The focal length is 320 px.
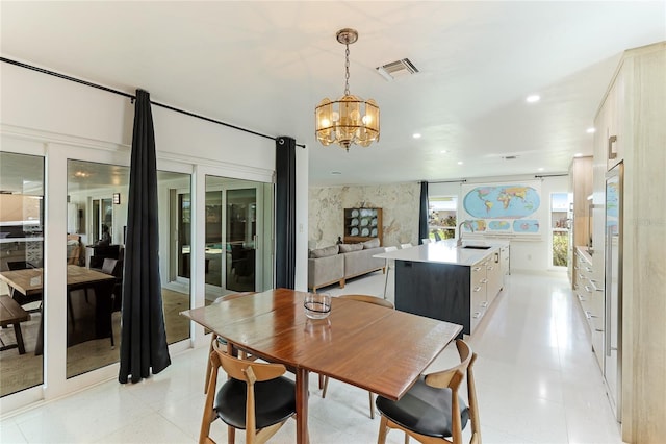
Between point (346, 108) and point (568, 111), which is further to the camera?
point (568, 111)

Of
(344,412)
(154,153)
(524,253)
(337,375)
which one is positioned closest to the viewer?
(337,375)

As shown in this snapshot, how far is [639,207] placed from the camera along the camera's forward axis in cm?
198

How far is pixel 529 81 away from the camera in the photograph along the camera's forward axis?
2.55 meters

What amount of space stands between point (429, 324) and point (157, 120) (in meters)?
2.91

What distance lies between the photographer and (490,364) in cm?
307

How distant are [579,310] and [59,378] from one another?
20.3 ft

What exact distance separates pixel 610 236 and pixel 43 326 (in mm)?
4300

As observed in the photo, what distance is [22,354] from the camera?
2.54 m

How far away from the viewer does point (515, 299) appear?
5.34m

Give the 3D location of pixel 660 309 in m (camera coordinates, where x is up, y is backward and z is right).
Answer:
(-0.53, -1.93, 1.98)

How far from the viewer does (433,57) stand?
2162mm

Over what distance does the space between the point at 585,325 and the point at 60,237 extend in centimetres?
569

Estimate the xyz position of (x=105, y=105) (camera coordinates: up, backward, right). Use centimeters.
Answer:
(96, -263, -187)

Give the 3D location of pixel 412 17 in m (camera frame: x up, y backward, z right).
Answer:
(1.10, -1.71, 0.43)

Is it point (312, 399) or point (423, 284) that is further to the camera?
point (423, 284)

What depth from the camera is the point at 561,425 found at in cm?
215

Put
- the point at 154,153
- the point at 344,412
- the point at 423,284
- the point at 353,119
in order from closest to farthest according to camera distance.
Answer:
1. the point at 353,119
2. the point at 344,412
3. the point at 154,153
4. the point at 423,284

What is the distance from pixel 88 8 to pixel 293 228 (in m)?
3.00

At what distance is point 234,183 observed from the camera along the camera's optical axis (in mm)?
3980

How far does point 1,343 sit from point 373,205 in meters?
8.76

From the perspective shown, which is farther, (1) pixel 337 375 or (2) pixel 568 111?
(2) pixel 568 111

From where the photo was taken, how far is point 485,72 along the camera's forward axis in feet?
7.80
